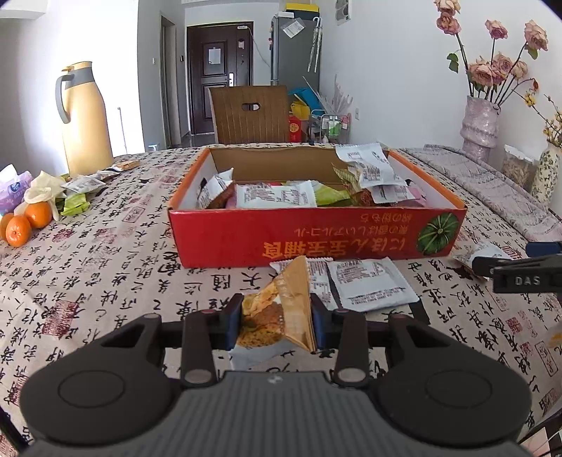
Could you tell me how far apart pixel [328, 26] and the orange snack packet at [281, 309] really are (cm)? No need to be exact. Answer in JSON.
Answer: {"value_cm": 298}
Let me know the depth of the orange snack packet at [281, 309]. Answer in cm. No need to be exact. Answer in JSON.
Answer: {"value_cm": 13}
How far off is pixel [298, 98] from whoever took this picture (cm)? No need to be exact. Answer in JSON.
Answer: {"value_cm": 254}
